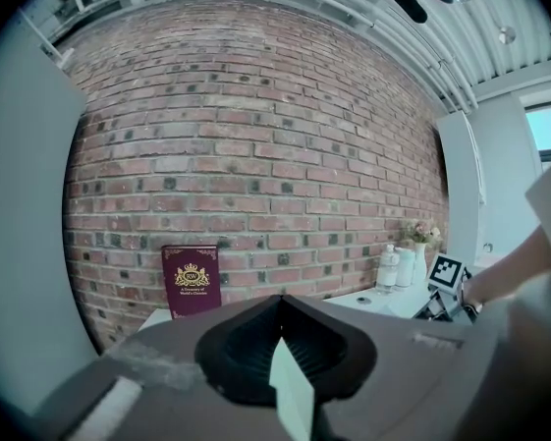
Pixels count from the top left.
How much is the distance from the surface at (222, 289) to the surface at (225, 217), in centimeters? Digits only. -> 22.5
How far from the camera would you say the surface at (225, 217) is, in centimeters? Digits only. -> 42.5
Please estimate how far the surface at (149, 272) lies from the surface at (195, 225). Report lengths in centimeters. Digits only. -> 22.0
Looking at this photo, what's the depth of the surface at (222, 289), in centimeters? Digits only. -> 42.6
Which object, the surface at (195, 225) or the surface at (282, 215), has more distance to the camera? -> surface at (282, 215)
